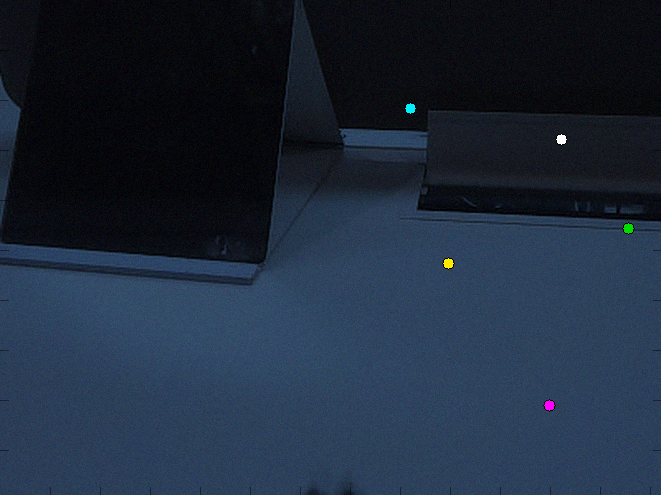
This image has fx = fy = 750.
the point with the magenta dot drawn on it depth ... 15.0 inches.
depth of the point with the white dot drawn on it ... 25.1 inches.
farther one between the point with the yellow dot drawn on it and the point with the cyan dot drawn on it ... The point with the cyan dot drawn on it.
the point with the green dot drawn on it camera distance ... 22.1 inches.
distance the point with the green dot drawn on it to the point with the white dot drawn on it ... 4.5 inches.
